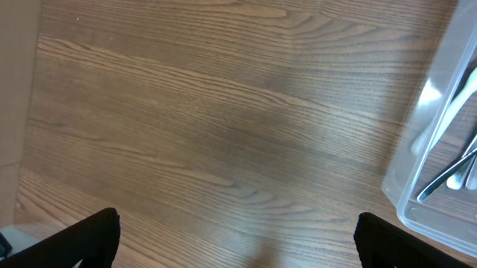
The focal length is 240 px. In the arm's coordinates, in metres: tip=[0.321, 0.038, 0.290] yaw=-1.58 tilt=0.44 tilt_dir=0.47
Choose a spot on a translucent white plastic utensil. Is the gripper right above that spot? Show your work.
Translucent white plastic utensil: pixel (449, 115)
Going straight down, the gripper lands at: (278, 143)
Gap right in the picture ≈ 0.233 m
Gap up in the picture ≈ 0.046 m
Picture right, in the arm's axes = (cos(yaw), sin(yaw)) = (cos(-1.58), sin(-1.58)) = (-0.009, -1.000)
Picture up, in the arm's axes = (-sin(yaw), cos(yaw)) = (1.000, -0.009)
Move = gap right × picture right + gap up × picture up = 0.233 × (-0.009, -1.000) + 0.046 × (1.000, -0.009) = (0.044, -0.233) m
Target = tip + move = (0.321, 0.038) + (0.044, -0.233) = (0.365, -0.195) m
Length of the move = √(0.044² + (-0.233)²) = 0.237 m
Lined up (within 0.02 m)? 0.237 ≥ 0.02, so no
